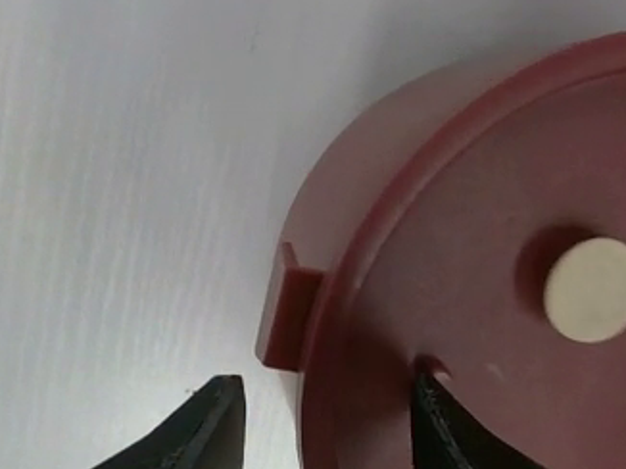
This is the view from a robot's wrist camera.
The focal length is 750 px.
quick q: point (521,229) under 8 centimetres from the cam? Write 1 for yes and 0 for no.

0

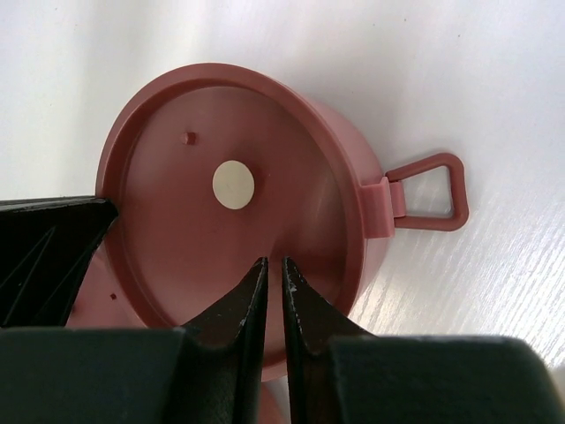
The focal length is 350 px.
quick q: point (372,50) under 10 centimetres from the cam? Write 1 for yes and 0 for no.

0

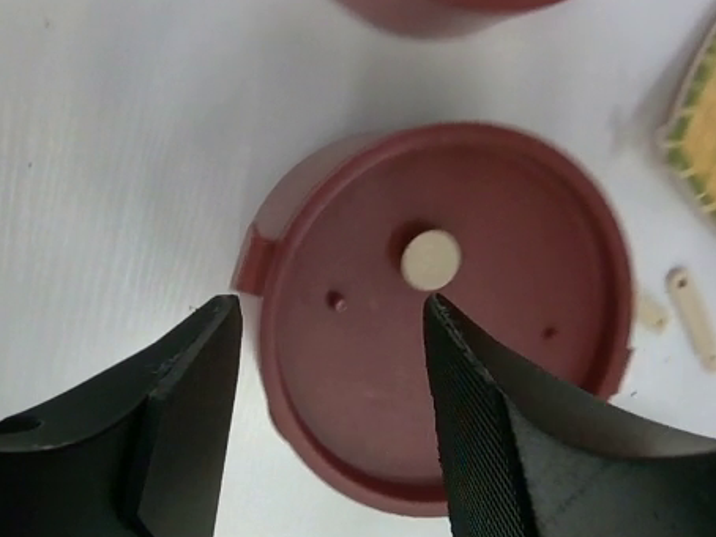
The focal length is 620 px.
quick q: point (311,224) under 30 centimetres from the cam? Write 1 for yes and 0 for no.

1

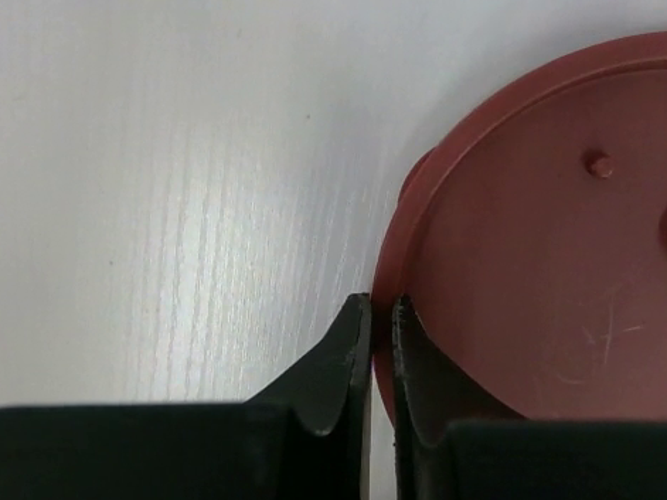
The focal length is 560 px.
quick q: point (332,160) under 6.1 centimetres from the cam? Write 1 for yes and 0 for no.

0

